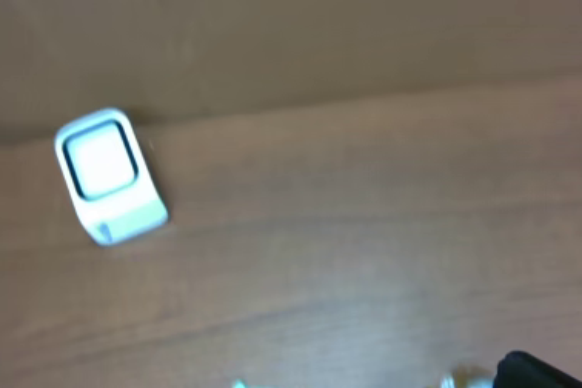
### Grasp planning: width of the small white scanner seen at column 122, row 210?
8.8 centimeters.

